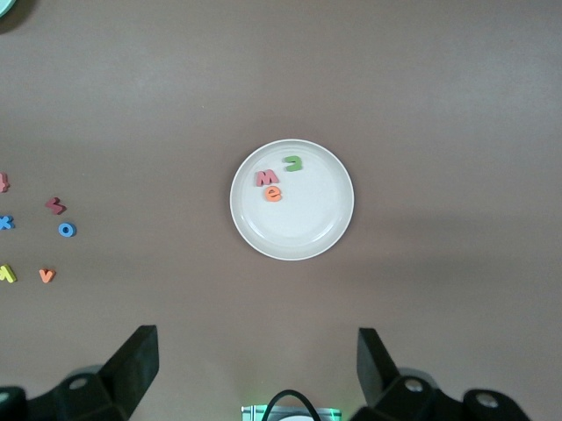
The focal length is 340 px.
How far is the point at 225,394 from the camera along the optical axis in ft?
2.157

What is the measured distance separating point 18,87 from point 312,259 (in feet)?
1.807

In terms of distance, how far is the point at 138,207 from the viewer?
576mm

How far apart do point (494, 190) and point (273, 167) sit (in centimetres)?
36.8

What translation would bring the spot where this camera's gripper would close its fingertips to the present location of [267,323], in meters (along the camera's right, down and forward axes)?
(-0.018, 0.144, 0.457)

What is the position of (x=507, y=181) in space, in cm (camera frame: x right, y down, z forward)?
(37.0, -5.1, 55.5)

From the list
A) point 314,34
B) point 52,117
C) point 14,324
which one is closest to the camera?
point 314,34

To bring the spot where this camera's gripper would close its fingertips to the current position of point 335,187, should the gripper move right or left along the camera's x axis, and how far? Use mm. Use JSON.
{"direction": "right", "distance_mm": 95}

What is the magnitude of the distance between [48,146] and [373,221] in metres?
0.554

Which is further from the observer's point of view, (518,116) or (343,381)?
(343,381)

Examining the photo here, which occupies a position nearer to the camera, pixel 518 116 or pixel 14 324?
pixel 518 116

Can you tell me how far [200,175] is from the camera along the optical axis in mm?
562

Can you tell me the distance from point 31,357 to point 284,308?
499 millimetres

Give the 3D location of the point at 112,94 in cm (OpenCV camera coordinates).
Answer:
(-27.0, -18.7, 53.5)

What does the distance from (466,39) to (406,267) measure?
1.219 ft

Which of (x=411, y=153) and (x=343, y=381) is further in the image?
(x=343, y=381)

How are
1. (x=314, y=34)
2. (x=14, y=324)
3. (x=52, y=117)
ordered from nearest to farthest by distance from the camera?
(x=314, y=34) < (x=52, y=117) < (x=14, y=324)

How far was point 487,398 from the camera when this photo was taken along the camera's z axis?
0.095 m

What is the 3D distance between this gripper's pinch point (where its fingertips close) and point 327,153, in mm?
407

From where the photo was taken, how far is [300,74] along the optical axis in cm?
52.4

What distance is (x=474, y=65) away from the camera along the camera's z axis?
0.516 meters

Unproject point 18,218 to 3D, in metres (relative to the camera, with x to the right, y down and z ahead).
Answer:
(-0.458, 0.012, 0.584)

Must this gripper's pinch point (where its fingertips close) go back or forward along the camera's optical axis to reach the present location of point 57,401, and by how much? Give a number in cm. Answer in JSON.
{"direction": "back", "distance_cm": 6.5}

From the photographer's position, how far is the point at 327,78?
52.5 cm

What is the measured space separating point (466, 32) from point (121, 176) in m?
0.588

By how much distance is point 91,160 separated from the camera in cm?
55.9

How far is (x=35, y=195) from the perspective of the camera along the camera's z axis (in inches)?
22.60
